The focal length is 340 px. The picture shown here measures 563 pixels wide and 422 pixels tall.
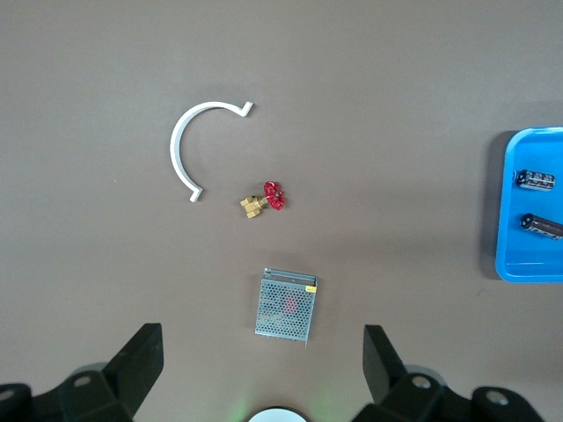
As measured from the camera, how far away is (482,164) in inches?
22.95

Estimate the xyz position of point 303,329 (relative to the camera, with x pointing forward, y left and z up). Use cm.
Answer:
(63.6, -3.7, -21.4)

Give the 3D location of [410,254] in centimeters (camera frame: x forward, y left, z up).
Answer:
(62.1, -23.0, -7.3)

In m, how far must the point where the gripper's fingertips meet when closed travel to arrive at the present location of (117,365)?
0.068

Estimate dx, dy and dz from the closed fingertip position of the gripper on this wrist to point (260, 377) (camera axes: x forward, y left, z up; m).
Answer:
(0.525, 0.037, -0.269)

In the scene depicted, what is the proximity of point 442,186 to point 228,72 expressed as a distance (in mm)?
420

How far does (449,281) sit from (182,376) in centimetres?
56.2

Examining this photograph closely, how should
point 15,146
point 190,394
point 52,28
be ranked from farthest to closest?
point 190,394 → point 15,146 → point 52,28

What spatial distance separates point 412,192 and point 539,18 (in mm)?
329

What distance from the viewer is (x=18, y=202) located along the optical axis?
64.3 centimetres

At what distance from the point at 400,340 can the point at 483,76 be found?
0.493m

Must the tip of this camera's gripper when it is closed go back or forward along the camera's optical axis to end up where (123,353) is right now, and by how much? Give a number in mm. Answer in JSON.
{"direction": "back", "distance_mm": 43}

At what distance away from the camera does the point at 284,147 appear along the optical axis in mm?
597

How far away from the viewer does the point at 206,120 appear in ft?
1.952

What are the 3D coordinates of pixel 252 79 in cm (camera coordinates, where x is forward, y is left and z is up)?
(57.7, 5.3, 23.0)

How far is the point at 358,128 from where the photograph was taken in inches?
22.95

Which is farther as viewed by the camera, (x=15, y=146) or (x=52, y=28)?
(x=15, y=146)

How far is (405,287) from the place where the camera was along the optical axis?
2.080ft

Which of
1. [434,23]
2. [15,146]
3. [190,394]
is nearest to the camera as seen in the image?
[434,23]

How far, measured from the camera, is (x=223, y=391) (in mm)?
701

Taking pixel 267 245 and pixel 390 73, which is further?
pixel 267 245

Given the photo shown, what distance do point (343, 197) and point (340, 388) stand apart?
0.388 m

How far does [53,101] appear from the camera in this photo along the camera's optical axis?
0.602 m

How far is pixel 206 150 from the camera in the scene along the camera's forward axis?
0.606 metres

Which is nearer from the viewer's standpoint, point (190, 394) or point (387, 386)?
point (387, 386)

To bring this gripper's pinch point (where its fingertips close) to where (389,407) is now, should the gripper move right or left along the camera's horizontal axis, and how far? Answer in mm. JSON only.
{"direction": "right", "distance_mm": 38}

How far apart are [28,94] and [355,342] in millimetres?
756
